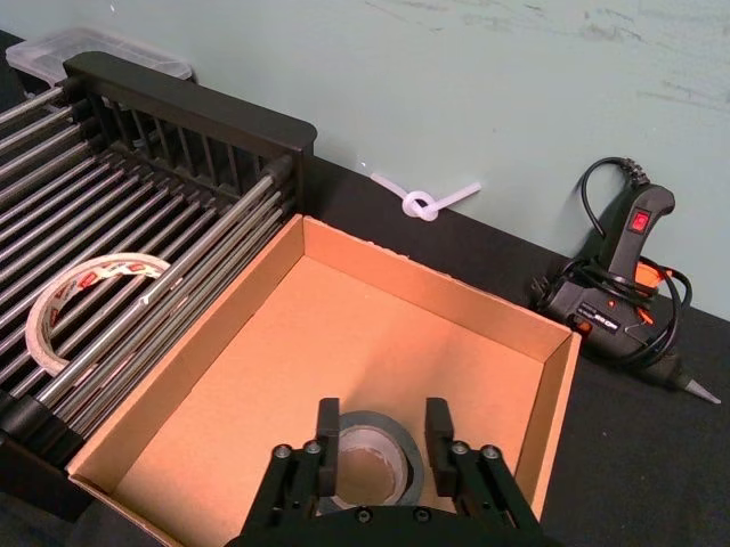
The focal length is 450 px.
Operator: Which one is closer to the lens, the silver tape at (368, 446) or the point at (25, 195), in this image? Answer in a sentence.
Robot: Weighing the silver tape at (368, 446) against the point at (25, 195) for camera distance, the nearer is the silver tape at (368, 446).
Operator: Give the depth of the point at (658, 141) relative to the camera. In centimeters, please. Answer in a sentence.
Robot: The point at (658, 141) has a depth from the camera of 26.8 centimetres.
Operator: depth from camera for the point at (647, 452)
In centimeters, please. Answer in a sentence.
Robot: The camera is separated from the point at (647, 452) by 26.4 centimetres.
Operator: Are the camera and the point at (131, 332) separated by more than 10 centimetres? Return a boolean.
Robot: true
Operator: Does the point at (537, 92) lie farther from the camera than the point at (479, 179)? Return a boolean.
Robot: false
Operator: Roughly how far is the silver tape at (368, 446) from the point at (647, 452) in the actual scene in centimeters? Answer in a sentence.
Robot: The direct distance between the silver tape at (368, 446) and the point at (647, 452) works out to 16.7 centimetres.
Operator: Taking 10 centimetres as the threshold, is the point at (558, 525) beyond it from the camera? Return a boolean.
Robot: true
